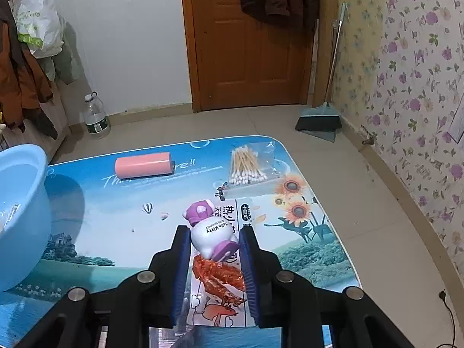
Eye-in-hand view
In a re-render with exponential distance fog, which would show weaker contrast, the snack packet at (224, 287) or the dustpan at (318, 125)?
the dustpan
If the snack packet at (224, 287) were perfectly sharp in this shot, would any blur on the dustpan at (318, 125) come from it being in front of the focus or behind the focus?
behind the focus
If I tell you to grab whichever is farther right in the image, which do you take, the pink roll at (143, 167) or the dustpan at (318, 125)?
the dustpan
After spinning the image a full circle, would the pink roll at (143, 167) lie right or left of centre?
left
Looking at the front of a transparency of this image, is the snack packet at (224, 287) on the left or right of the dustpan at (318, 125)?
left
